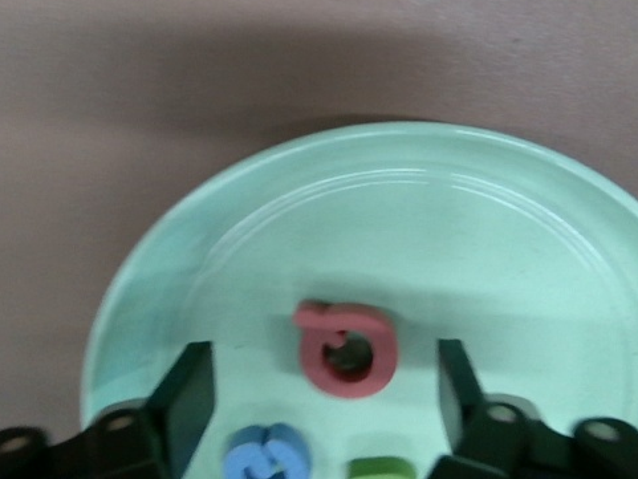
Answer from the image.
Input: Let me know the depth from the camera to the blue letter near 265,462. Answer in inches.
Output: About 7.0 in from the camera.
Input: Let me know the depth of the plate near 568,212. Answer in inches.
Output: About 6.0 in from the camera.
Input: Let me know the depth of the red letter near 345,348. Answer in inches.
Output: About 6.8 in from the camera.
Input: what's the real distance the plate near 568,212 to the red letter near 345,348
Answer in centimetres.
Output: I get 8.5 cm.
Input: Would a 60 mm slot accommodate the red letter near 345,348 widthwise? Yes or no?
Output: Yes.
